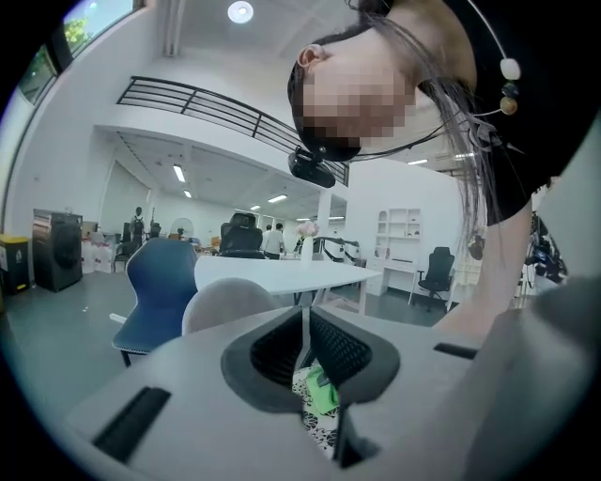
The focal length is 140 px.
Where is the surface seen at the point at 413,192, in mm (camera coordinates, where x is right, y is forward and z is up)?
(2440, 2594, 1026)

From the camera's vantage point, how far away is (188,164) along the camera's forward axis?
2.813 metres

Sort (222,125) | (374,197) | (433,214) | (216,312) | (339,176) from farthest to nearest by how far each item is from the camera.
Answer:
(339,176)
(374,197)
(433,214)
(222,125)
(216,312)

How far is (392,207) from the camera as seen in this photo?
115.49 inches

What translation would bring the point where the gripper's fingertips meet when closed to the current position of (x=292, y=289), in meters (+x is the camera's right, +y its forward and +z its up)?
(-0.043, 0.346, -0.118)

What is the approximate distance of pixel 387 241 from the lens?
9.469 feet

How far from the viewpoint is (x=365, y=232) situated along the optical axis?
134.58 inches

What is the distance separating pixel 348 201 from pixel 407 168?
1788 mm

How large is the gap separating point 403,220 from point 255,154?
3.288 metres

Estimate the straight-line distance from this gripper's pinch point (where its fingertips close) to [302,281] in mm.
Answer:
474

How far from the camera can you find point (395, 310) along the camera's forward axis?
188.3cm

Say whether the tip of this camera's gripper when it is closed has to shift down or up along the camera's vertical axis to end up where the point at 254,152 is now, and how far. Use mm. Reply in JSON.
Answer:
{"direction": "up", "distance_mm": 1674}

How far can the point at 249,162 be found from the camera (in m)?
2.461

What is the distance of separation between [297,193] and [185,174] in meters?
3.567

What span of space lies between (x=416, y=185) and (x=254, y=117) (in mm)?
3796

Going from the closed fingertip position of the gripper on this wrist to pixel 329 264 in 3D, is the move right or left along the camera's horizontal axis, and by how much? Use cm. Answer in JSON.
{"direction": "right", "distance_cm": 21.5}

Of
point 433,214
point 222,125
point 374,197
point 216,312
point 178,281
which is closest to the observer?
point 216,312

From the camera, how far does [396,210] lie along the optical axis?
2804 mm

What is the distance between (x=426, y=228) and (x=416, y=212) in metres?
0.396

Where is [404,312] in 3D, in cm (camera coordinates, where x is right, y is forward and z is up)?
(158.5, 180.3, -116.3)

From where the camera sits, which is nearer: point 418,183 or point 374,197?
point 418,183

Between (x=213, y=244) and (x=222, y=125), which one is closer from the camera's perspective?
(x=222, y=125)

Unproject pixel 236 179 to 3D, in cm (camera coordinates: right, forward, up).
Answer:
(-194.4, 372.7, 170.3)

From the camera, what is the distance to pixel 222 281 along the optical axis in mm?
275

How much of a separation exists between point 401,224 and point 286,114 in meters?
3.826

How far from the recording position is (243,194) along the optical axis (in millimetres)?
4906

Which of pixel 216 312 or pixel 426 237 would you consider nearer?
pixel 216 312
